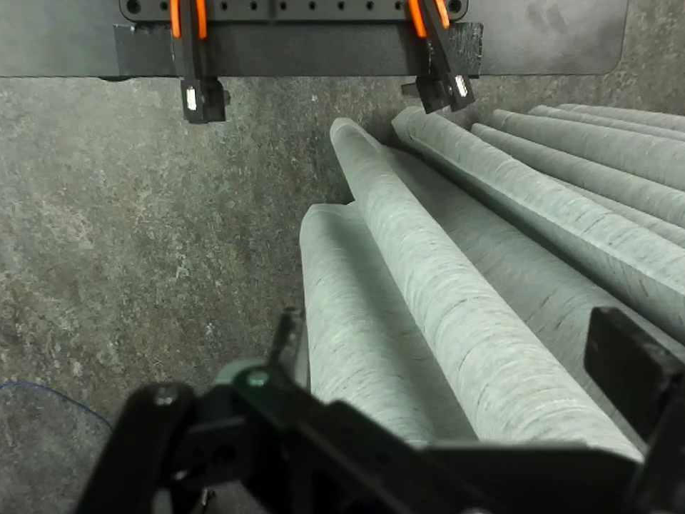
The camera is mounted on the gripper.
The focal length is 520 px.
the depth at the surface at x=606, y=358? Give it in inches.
~5.8in
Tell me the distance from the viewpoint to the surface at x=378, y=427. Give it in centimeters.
~9.2cm
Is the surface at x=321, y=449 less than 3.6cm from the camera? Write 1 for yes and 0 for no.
0
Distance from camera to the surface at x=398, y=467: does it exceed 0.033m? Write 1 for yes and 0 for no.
1
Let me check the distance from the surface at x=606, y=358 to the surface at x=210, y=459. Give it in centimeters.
~11.0cm
